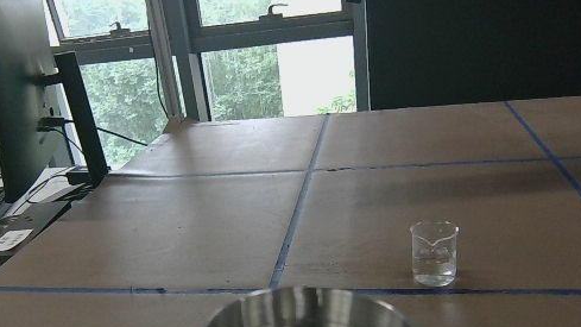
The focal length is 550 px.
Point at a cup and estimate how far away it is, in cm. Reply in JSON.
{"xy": [437, 262], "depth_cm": 58.1}
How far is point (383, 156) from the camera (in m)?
0.949
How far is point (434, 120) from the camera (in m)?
1.100
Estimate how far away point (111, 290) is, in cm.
63.8
